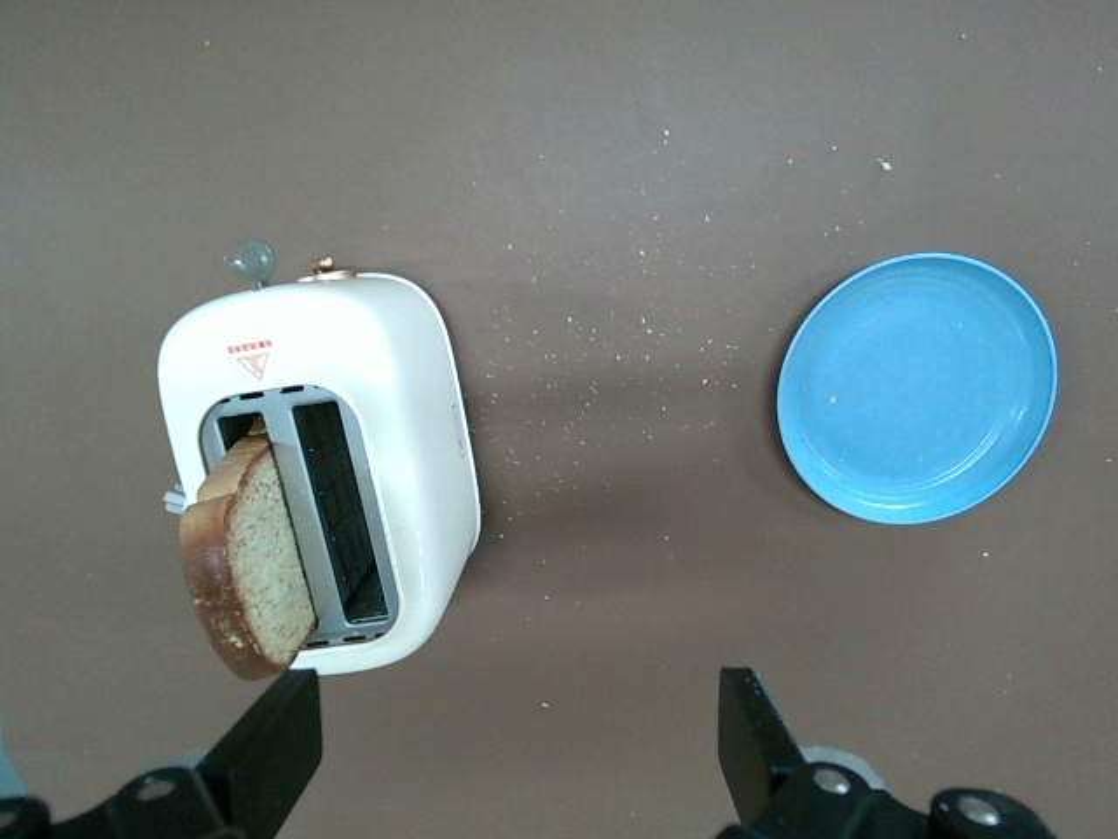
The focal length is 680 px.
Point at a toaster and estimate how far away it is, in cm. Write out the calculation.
Location: (336, 357)
Edge pixels: (283, 285), (355, 670)
Apparent size = sqrt((355 - 283)**2 + (670 - 285)**2) = 392 px
Actual size ~ 21.6 cm
Distance from the camera = focal length * actual size / apparent size = 680 * 21.6 / 392 = 37.5 cm
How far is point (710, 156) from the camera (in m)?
0.47
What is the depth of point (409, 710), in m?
0.58
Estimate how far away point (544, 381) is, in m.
0.51
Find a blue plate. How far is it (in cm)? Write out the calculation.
Location: (917, 388)
Edge pixels: (815, 490), (1019, 286)
Apparent size = sqrt((1019 - 815)**2 + (490 - 286)**2) = 288 px
Actual size ~ 19.5 cm
Distance from the camera = focal length * actual size / apparent size = 680 * 19.5 / 288 = 46.0 cm
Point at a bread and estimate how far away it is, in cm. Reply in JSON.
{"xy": [241, 567], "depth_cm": 30.8}
